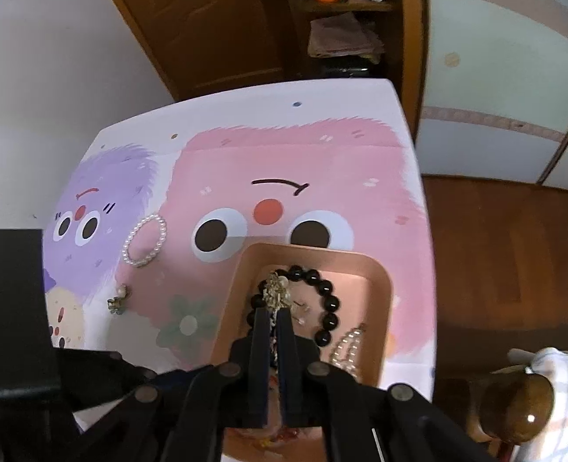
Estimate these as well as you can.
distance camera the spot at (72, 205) approx. 16.2 inches
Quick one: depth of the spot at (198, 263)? approx. 11.2 inches
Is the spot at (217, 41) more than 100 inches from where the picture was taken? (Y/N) N
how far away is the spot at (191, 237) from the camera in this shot approx. 11.9 inches
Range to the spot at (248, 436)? approx. 7.0 inches
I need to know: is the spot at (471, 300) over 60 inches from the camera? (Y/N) N
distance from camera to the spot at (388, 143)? approx. 12.4 inches
